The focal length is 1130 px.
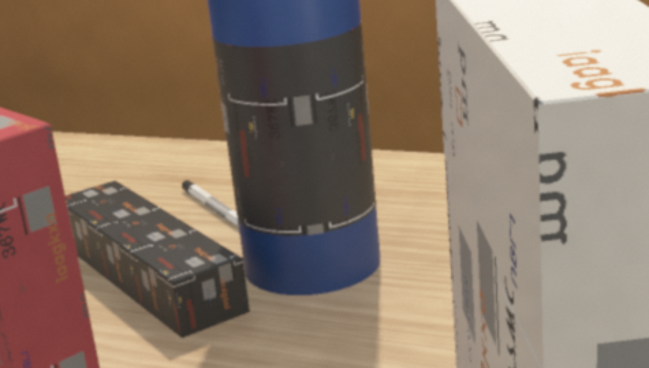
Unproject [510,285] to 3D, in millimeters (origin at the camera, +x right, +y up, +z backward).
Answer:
(60, -33, -365)

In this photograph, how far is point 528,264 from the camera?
1.096 ft

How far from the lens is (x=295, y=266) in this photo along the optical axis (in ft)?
2.215

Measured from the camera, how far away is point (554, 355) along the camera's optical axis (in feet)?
1.072

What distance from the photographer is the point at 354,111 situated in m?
0.658

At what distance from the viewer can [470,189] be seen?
1.390ft

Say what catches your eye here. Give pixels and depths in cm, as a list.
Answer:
- box [157, 259]: 66.2 cm

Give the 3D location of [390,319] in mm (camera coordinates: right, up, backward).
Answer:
(38, -78, -644)

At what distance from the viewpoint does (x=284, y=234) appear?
0.668 m

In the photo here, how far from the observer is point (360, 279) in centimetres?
69.0

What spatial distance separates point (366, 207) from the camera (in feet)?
2.243
